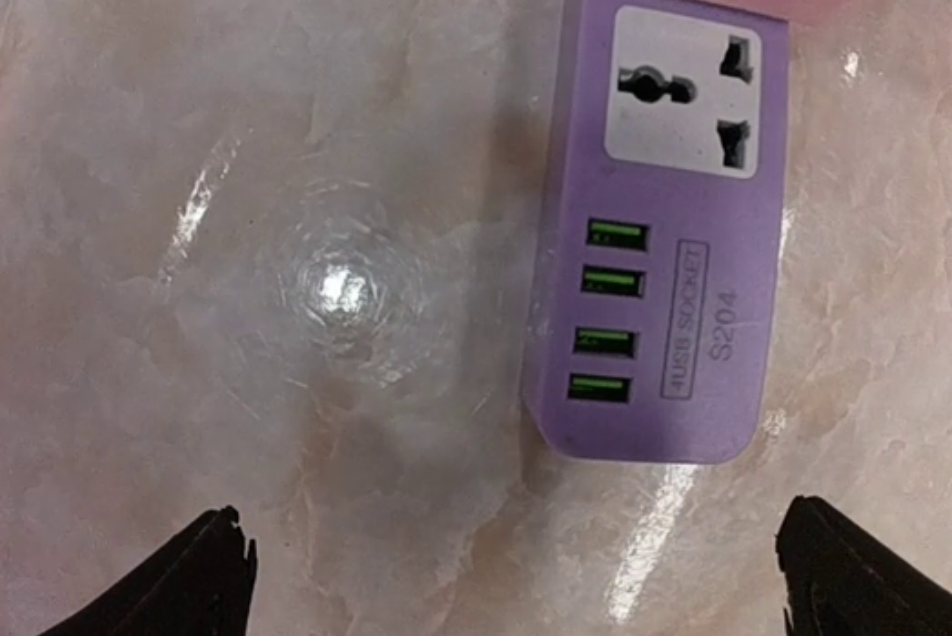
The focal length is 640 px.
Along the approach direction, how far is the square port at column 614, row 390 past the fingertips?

Something like 3.7cm.

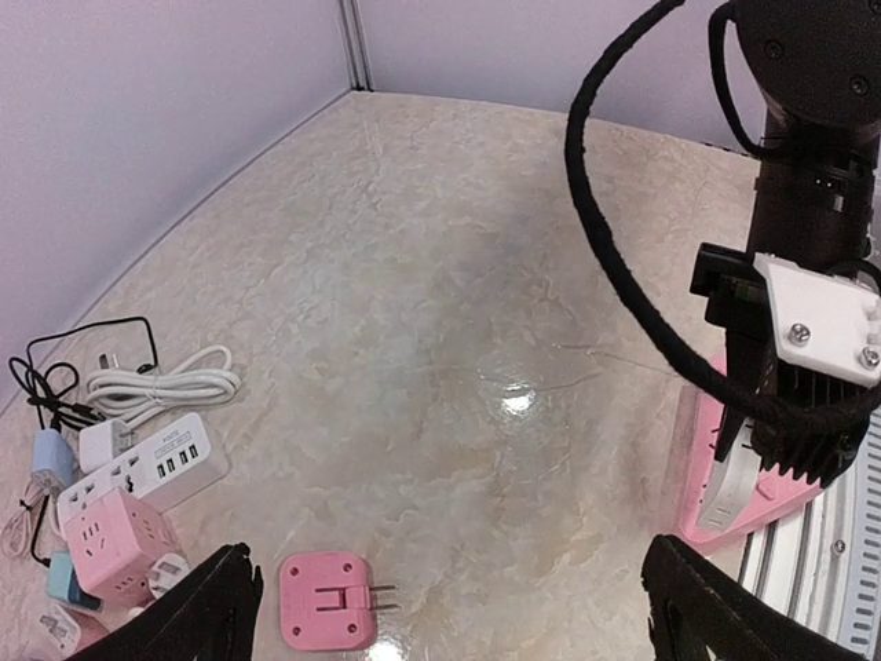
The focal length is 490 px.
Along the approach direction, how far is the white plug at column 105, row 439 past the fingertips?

Something like 19.8cm.

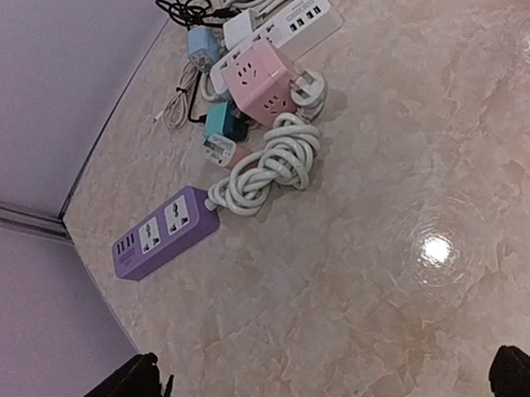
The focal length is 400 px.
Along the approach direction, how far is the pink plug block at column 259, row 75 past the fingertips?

Something like 30.1cm.

